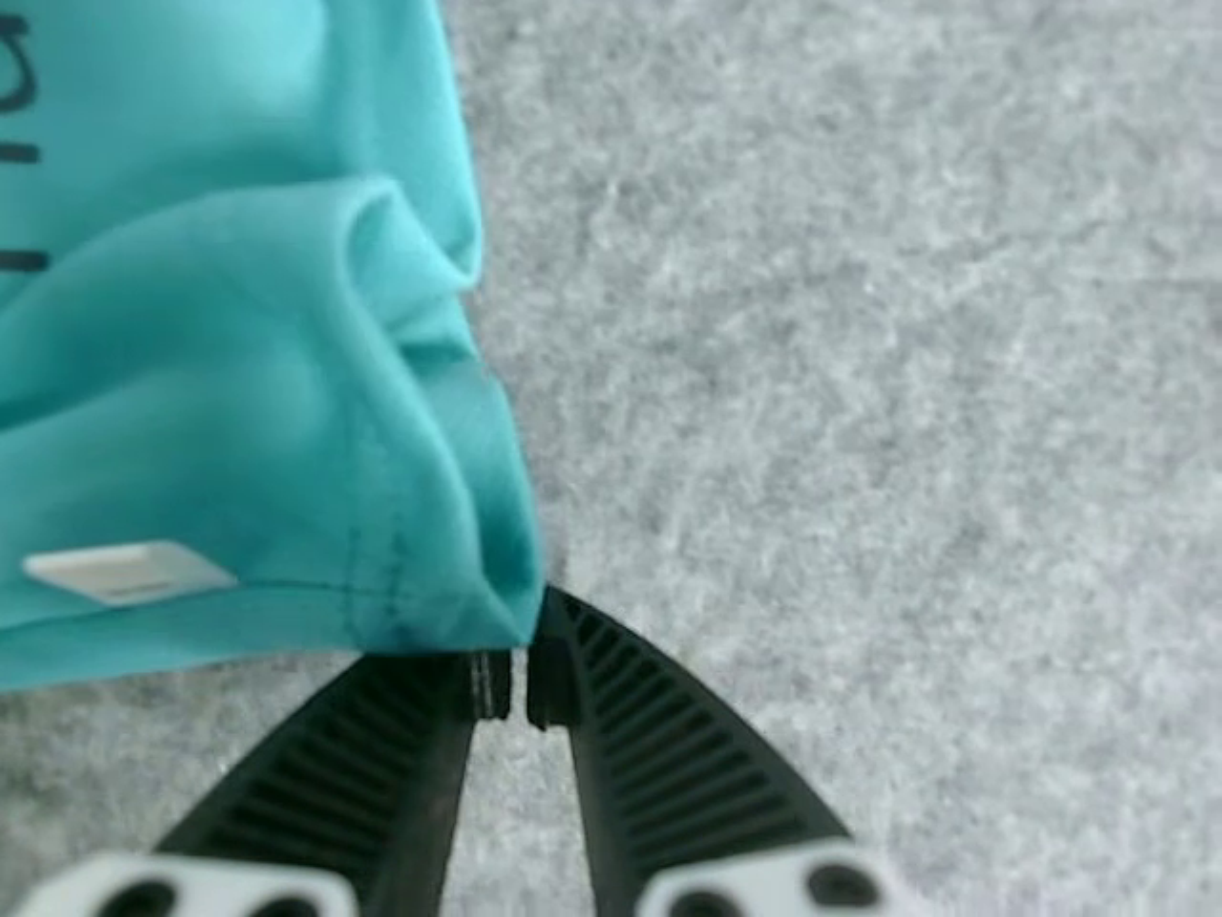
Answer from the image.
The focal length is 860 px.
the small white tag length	0.025 meters.
